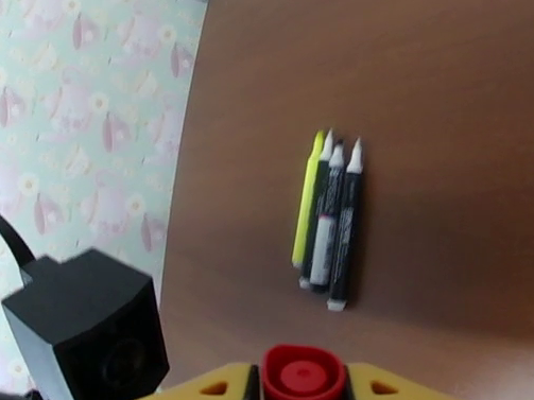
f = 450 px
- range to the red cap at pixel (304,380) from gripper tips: 1.0 centimeters.
